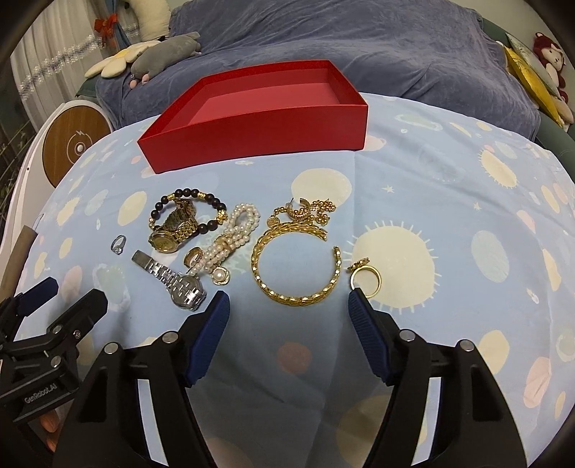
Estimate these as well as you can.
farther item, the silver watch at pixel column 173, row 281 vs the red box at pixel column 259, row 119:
The red box
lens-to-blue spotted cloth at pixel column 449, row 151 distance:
19.0 centimetres
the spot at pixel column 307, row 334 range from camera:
11.4 centimetres
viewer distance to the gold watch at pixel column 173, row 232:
14.9 centimetres
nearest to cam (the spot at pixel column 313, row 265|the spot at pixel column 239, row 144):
The spot at pixel column 313, row 265
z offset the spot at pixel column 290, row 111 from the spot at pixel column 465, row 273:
5.0 centimetres
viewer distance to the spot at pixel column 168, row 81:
68.9 centimetres
